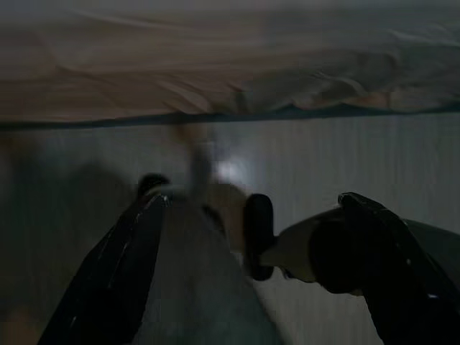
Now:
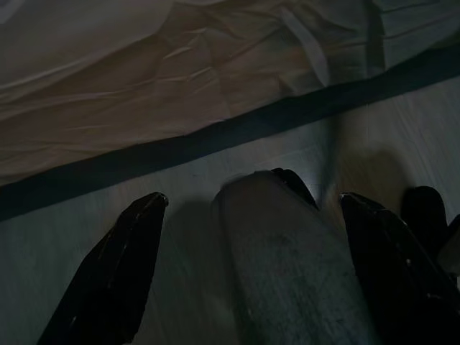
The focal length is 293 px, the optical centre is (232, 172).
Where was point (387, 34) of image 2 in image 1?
[247, 105]
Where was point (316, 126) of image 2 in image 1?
[209, 127]
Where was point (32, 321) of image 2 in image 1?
out of view
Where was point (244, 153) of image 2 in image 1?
[141, 132]
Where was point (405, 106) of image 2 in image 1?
[283, 132]
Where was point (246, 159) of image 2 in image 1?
[141, 138]
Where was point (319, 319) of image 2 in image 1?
on the gripper
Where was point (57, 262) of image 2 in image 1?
out of view
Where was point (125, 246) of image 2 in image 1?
on the gripper
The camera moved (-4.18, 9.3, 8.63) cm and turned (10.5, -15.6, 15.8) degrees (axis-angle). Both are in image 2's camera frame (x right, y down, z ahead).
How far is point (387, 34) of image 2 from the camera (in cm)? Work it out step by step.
Match in image 1: (247, 105)
Lens distortion: small
Corrected for the turn = (247, 105) rotated by (-10.5, 15.6, -15.8) degrees = (316, 145)
Parallax in y = 145 - 34 = 111 px
Pixels from centre = 145 - 172 = -27 px
Depth = (focal length * move down - pixels from centre * move ahead) / parallax = (293 * 9.3 - (-27) * 8.63) / 111 = (2724.9 - (-233.01)) / 111 = 2957.91 / 111 = 26.6 cm
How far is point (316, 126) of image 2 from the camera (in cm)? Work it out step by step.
Match in image 1: (209, 127)
Lens distortion: small
Corrected for the turn = (209, 127) rotated by (-10.5, 15.6, -15.8) degrees = (284, 177)
Parallax in y = 177 - 126 = 51 px
Pixels from centre = 177 - 172 = 5 px
Depth = (focal length * move down - pixels from centre * move ahead) / parallax = (293 * 9.3 - 5 * 8.63) / 51 = (2724.9 - 43.15) / 51 = 2681.75 / 51 = 52.6 cm
